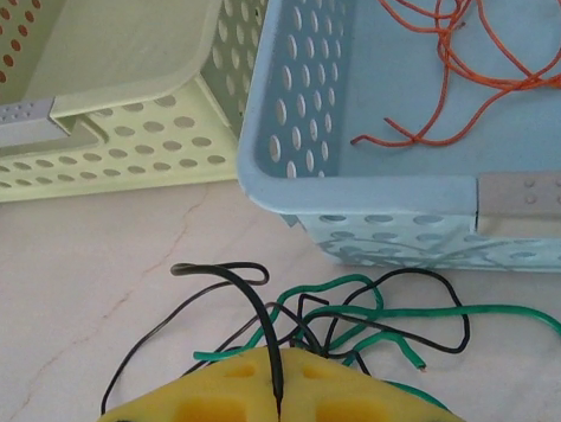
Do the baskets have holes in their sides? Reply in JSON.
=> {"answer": "yes"}
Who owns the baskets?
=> Can't tell from the photo.
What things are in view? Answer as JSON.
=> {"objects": ["pale green basket", "light blue basket", "orange wires", "green wires", "black wires", "yellow gripper", "light marbled surface"]}
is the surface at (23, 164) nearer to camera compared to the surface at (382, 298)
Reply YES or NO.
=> NO
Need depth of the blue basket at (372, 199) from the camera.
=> 117 mm
